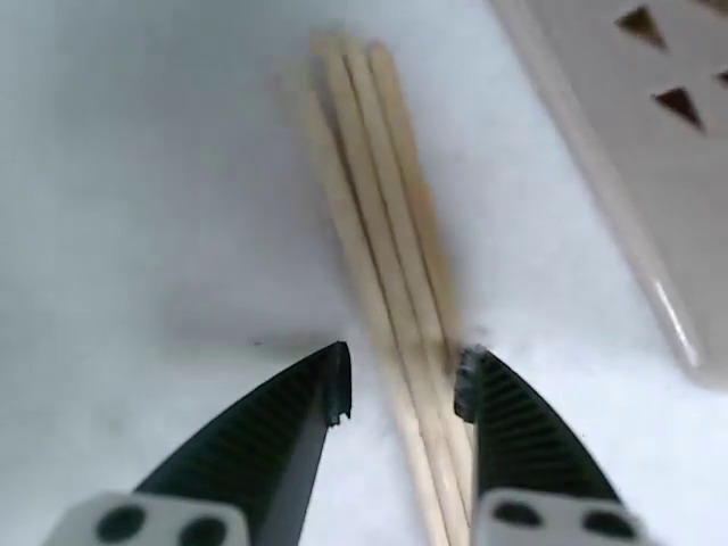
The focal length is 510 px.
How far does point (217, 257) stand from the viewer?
129mm

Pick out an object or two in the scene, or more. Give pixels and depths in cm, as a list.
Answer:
- basket wall [636, 171]: 12.7 cm

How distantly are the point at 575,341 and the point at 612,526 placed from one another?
77 mm

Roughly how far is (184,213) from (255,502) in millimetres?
73

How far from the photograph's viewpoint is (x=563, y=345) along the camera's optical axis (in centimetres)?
14.4

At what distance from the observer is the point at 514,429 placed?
0.325 ft

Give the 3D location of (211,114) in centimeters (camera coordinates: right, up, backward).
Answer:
(-3.9, 3.8, -12.4)

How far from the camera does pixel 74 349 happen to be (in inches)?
5.01

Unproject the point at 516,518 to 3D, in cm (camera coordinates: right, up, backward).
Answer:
(2.1, -3.5, -7.4)

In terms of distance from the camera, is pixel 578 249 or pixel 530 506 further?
pixel 578 249

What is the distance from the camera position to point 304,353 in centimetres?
13.5

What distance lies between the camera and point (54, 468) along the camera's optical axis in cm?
13.0

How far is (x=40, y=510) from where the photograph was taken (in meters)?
0.131

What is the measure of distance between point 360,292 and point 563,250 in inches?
2.24

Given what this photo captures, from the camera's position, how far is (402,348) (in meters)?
0.137

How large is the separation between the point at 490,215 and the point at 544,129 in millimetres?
26

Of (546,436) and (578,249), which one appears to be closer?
(546,436)
